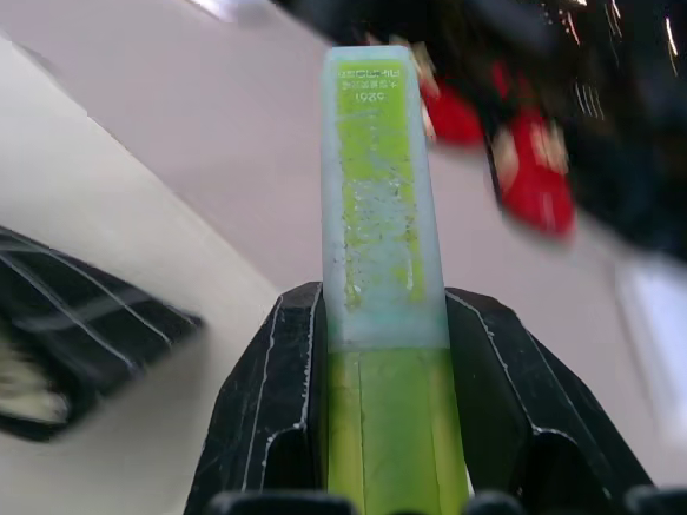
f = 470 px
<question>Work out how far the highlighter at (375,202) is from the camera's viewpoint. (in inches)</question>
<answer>3.9 in</answer>
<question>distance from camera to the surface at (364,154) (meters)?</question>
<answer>0.103 m</answer>
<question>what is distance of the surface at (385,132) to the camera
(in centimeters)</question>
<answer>10.6 cm</answer>
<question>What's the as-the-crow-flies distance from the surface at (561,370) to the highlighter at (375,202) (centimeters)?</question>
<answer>4.9 cm</answer>
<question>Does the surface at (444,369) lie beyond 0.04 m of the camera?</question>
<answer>yes</answer>
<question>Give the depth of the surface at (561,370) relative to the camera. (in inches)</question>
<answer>2.6 in</answer>
